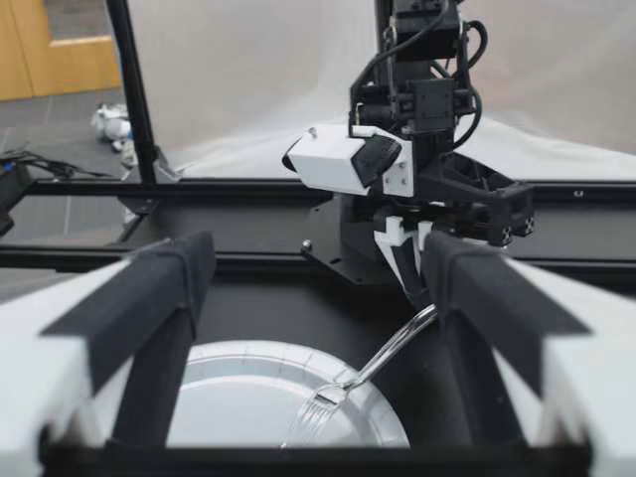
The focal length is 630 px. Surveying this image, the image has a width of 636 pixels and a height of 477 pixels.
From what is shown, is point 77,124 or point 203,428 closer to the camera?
point 203,428

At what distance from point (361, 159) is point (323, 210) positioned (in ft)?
0.953

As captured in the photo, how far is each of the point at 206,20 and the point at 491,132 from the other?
1.378 feet

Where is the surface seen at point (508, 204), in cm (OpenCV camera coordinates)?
(12.5, -2.8, 41.1)

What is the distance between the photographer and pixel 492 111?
0.892 metres

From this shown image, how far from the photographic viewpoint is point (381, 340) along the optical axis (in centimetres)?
54.3

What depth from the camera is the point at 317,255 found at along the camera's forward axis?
61.6cm

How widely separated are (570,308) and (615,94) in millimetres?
849

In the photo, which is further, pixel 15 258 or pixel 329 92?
pixel 329 92

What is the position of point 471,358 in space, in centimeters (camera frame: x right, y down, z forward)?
(2.6, 1.8, 10.5)

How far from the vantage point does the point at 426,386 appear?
1.608 feet

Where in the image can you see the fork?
(383, 356)

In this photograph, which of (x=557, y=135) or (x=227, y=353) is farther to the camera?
(x=557, y=135)

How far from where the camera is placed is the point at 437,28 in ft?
1.319

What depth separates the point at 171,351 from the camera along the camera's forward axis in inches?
4.14

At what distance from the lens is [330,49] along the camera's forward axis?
2.609 feet

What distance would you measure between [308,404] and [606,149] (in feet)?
1.947

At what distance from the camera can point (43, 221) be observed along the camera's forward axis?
2.155 meters
